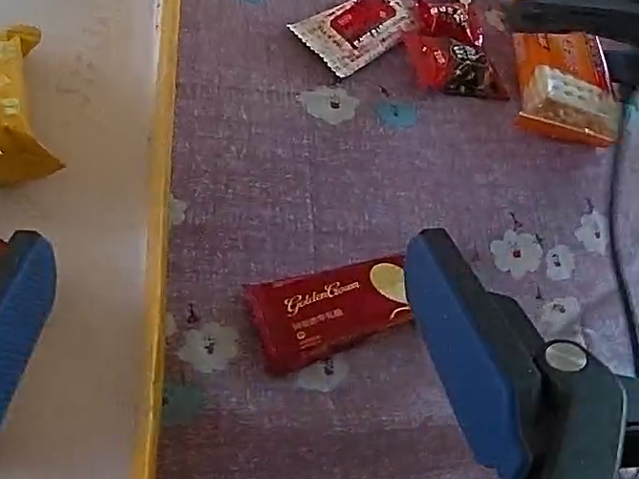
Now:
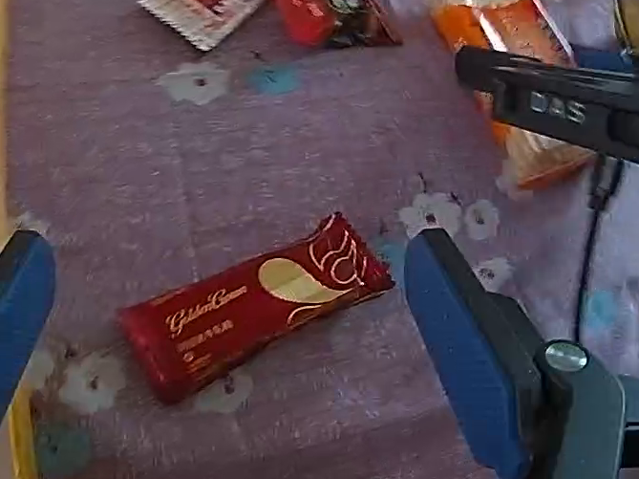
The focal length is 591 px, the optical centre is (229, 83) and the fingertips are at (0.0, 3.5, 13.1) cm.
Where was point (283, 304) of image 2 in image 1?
[388, 303]
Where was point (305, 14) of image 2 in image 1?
[430, 60]
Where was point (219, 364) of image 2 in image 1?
[326, 345]
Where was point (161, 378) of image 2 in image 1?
[273, 350]
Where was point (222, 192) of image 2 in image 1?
[343, 201]
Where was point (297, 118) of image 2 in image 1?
[414, 149]
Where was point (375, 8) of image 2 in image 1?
[490, 64]
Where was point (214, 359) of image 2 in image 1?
[323, 341]
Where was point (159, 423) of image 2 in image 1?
[265, 390]
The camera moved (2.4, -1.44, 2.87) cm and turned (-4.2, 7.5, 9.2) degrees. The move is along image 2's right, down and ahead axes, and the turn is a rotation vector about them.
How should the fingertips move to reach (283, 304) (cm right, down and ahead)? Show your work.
In image 1: (388, 303)
Lens distortion: large, but it mostly cancels out here
With the camera's turn undone = (388, 303) rotated by (4.2, -7.5, -9.2) degrees = (333, 229)
Disparity in y = 229 - 304 = -75 px
Pixels from centre = 229 - 83 = 146 px
Depth = (focal length * move down - pixels from centre * move ahead) / disparity = (591 * (-1.44) - 146 * 2.87) / (-75) = (-851.04 - 419.02) / (-75) = -1270.06 / (-75) = 16.9 cm
Right of the camera ≈ 1.6 cm
Down from the camera ≈ 6.7 cm
From the fingertips = (right, down, depth) - fingertips = (1.6, 6.7, 16.9) - (0.0, 3.5, 13.1) = (1.6, 3.2, 3.8) cm
Would closing now pinch that exact spot? no
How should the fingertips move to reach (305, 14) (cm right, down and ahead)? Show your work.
In image 1: (430, 60)
Lens distortion: too large to triangulate
Depth ≈ 25.5 cm
Right of the camera = (x - centre x) * depth / focal length = (305 - 229) * 25.5 / 591 = 3.3 cm
Down from the camera = (y - centre y) * depth / focal length = (14 - 83) * 25.5 / 591 = -3.0 cm
From the fingertips = (right, down, depth) - fingertips = (3.3, -3.0, 25.5) - (0.0, 3.5, 13.1) = (3.3, -6.5, 12.4) cm
Would closing now pinch that exact spot? no
